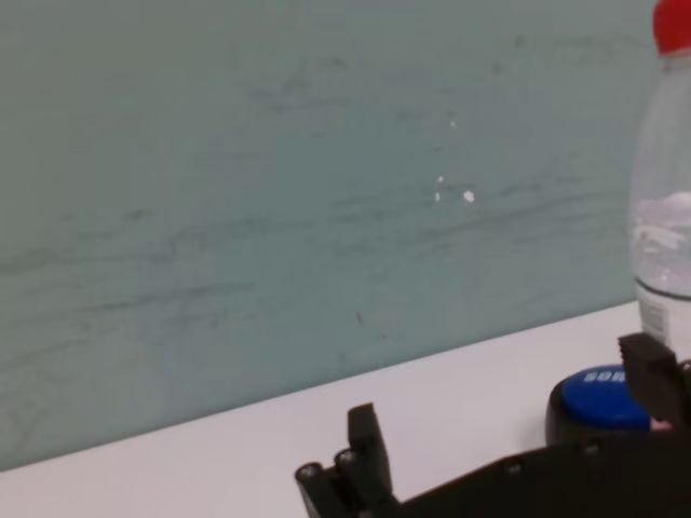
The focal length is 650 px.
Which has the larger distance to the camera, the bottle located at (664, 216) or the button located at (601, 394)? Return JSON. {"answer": "button"}
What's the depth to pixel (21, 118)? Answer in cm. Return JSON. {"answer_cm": 42.8}
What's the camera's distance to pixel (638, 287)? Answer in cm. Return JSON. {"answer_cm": 24.8}
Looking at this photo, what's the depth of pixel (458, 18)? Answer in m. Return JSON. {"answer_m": 0.487}
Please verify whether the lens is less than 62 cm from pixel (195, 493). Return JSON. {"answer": true}
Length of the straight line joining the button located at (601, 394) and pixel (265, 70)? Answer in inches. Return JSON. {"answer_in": 12.0}
